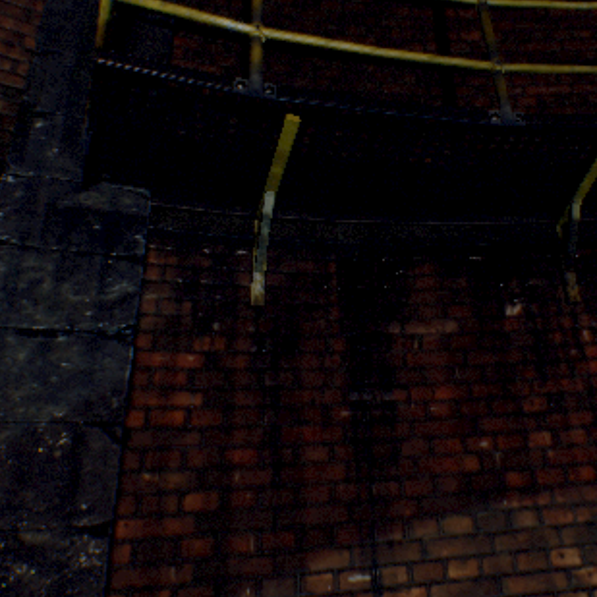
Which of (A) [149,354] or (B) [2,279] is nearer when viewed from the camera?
(B) [2,279]

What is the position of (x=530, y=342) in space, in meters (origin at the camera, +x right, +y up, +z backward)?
(1.36, -0.25, -3.51)

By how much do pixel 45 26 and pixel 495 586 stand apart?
12.1 ft

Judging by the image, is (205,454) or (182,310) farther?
(182,310)

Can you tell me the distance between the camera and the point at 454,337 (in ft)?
11.6

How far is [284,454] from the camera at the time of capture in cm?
321

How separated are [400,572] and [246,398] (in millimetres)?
1093

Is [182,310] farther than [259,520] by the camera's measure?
Yes

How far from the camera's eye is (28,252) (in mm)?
3046

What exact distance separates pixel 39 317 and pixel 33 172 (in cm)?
74

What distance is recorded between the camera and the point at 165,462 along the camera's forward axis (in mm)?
3101

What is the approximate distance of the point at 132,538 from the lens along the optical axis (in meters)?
2.97

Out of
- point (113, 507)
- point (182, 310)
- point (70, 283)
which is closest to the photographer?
point (113, 507)

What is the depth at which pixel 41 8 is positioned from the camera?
143 inches

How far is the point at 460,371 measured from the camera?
346 centimetres

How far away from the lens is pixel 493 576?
311cm

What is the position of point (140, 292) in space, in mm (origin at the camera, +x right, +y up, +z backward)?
(-733, 56, -3143)

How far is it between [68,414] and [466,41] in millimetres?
3431

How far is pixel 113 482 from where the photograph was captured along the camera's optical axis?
9.31 feet

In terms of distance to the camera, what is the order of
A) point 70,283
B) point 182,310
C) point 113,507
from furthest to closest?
point 182,310, point 70,283, point 113,507

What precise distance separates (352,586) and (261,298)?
56.4 inches

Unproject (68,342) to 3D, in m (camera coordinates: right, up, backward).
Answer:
(-0.98, -0.16, -2.97)

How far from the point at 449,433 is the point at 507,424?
13.0 inches
